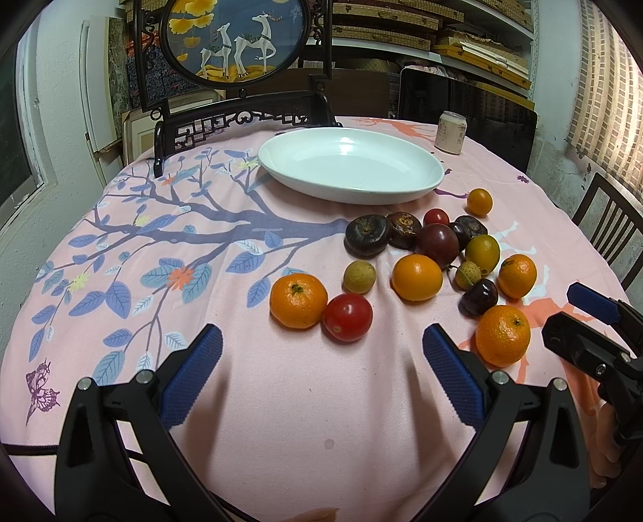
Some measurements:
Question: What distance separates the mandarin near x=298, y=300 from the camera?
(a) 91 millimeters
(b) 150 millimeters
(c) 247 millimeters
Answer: (b) 150 millimeters

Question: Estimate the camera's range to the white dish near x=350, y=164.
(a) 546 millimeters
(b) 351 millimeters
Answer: (b) 351 millimeters

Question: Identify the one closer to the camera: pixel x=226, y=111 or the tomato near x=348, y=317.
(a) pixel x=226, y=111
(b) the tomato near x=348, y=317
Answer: (b) the tomato near x=348, y=317

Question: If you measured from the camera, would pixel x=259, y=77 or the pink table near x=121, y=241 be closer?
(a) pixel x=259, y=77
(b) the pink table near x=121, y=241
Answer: (b) the pink table near x=121, y=241

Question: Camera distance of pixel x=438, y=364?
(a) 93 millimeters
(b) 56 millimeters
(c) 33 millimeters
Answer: (a) 93 millimeters

